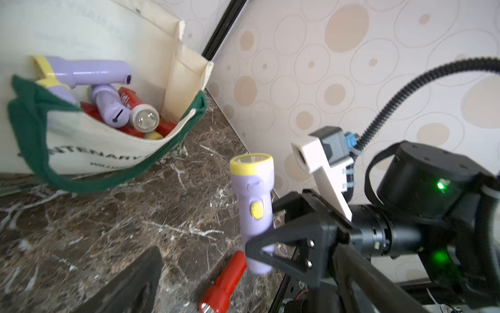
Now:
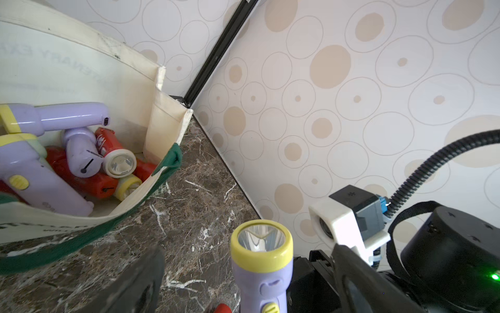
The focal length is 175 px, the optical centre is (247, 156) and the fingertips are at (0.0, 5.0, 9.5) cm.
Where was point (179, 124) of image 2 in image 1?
[201, 78]
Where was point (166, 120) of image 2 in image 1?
[187, 74]
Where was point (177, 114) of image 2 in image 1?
[199, 68]
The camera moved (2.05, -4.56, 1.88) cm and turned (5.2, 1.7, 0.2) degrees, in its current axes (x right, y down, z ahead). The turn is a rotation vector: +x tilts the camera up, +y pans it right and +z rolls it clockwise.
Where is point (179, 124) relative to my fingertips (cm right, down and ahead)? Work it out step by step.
Same point in image 1: (201, 78)
Lens distortion: small, but non-square pixels can throw off triangulation
Depth ~ 27.5 cm
Right of the camera ~ -10.6 cm
Down from the camera ~ -4.7 cm
From the fingertips = (right, down, depth) - fingertips = (-10.6, -4.7, 27.5) - (0.0, 5.0, 9.5) = (-10.6, -9.7, 18.0) cm
Between the fingers? no
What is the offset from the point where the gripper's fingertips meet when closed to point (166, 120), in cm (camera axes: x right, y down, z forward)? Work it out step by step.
Same point in image 1: (187, 74)
Lens distortion: small, but non-square pixels can throw off triangulation
Depth ~ 29.0 cm
Right of the camera ~ -13.4 cm
Down from the camera ~ -5.6 cm
From the fingertips = (right, down, depth) - fingertips = (-13.4, -5.6, 29.0) - (0.0, 5.0, 9.5) = (-13.4, -10.6, 19.5) cm
Between the fingers? no
